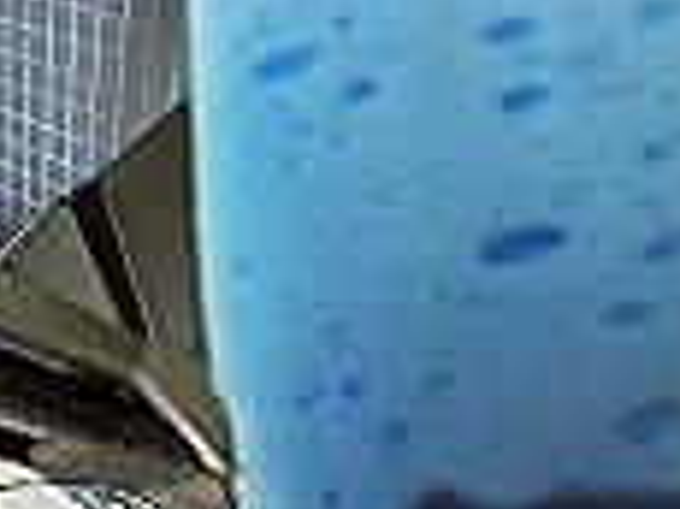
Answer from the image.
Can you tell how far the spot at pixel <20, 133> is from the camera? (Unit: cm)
89.6 cm
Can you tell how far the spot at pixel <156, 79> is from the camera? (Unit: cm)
75.2 cm
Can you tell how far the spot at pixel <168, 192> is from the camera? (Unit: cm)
50.1 cm
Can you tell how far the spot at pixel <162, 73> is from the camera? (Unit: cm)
74.3 cm
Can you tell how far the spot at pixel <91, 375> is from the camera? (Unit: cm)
32.5 cm
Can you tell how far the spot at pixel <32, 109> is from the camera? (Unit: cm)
86.8 cm
